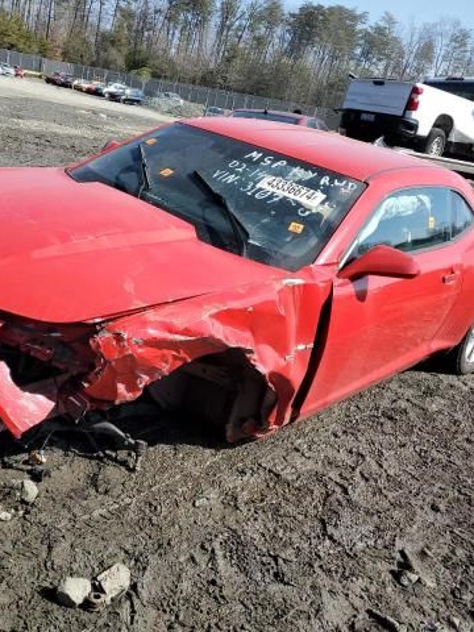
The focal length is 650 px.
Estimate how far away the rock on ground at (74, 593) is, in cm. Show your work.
Endpoints: (56, 591), (91, 591)
Physical span ≈ 12.1 cm
Apparent span = 91 − 56 = 35 px
Distance = focal length × physical span ÷ apparent span = 650 × 12.1 ÷ 35 = 224.7 cm
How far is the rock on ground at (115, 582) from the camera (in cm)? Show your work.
Endpoints: (100, 589), (130, 570)
Physical span ≈ 12.5 cm
Apparent span = √((130 − 100)² + (589 − 570)²) = 36 px
Distance = focal length × physical span ÷ apparent span = 650 × 12.5 ÷ 36 = 225.7 cm
